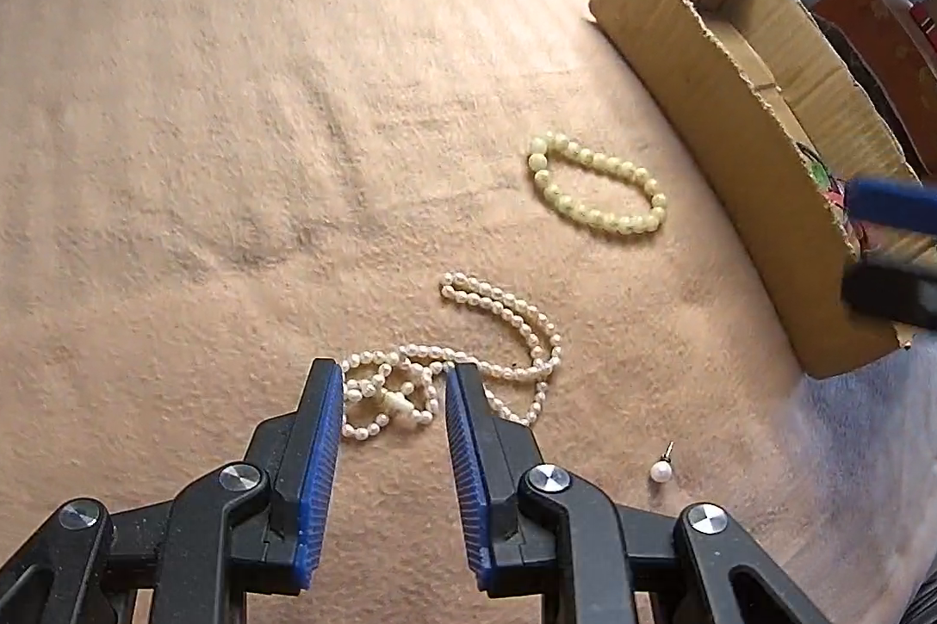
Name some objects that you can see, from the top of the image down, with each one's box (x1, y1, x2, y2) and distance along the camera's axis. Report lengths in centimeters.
pearl necklace: [527, 133, 667, 236], 22.7 cm
pearl necklace: [341, 272, 562, 442], 16.9 cm

